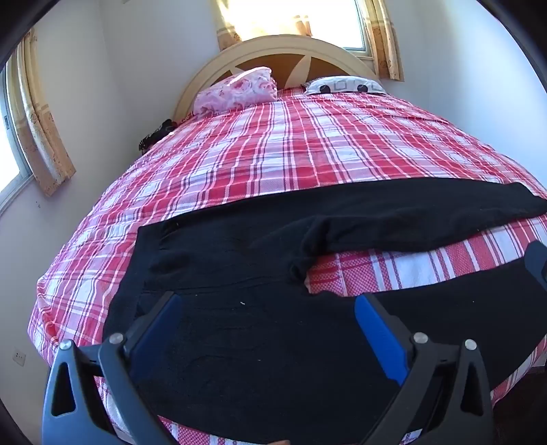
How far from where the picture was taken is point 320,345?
0.510 ft

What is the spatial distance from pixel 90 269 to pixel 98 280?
59 millimetres

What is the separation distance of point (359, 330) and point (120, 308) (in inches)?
11.02

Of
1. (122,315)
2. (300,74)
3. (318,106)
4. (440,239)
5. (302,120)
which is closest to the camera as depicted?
(440,239)

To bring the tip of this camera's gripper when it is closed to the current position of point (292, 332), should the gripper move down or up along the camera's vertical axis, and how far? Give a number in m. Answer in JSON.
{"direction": "down", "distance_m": 0.053}

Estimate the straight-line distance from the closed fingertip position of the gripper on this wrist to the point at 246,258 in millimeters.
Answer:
111

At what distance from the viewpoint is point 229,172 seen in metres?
0.433

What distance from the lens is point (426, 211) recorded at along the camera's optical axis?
0.204 metres

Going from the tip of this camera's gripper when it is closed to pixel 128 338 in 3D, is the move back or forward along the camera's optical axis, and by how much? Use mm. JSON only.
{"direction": "back", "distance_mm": 68}

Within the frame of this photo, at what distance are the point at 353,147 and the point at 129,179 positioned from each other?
0.707 m

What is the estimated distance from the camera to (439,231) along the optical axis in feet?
0.584

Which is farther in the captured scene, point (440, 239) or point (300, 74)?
point (300, 74)

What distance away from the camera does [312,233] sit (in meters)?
0.222

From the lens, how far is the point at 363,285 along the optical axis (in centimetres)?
19.0

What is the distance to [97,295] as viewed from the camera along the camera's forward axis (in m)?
0.249

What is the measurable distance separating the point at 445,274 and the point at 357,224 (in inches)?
4.46

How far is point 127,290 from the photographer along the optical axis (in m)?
0.237

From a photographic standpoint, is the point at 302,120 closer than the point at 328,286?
No

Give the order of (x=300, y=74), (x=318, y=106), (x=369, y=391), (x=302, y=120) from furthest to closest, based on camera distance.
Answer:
(x=300, y=74) > (x=318, y=106) > (x=302, y=120) > (x=369, y=391)

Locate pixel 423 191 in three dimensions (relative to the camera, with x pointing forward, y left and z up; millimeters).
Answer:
(251, -239, 63)

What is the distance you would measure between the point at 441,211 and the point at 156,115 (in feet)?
7.168

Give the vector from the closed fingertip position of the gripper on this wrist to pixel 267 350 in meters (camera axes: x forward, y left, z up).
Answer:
(0.033, 0.000, -0.068)

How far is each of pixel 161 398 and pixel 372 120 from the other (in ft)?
2.872

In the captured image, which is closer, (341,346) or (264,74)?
(341,346)

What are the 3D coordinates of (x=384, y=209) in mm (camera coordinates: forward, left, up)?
(246, -156, 31)

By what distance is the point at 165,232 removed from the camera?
1.020 feet

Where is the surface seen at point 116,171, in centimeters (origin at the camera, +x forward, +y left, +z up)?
(142.1, 130.8, 53.5)
